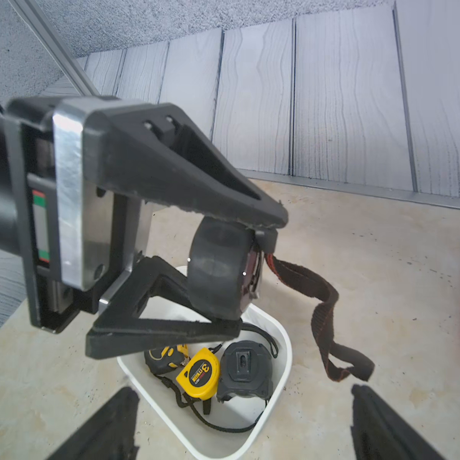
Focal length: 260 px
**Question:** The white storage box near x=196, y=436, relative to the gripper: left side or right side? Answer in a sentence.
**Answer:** Measured against the claw, the white storage box lies left.

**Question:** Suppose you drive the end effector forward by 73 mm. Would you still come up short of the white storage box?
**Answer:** yes

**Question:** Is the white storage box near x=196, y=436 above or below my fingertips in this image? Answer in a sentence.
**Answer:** The white storage box near x=196, y=436 appears below the fingertips in the image.

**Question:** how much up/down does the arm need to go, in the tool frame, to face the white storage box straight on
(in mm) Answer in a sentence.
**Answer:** The up/down move of the end effector in its own frame that lines it up with the white storage box is 229 mm down.

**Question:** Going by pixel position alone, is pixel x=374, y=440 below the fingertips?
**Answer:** Yes.

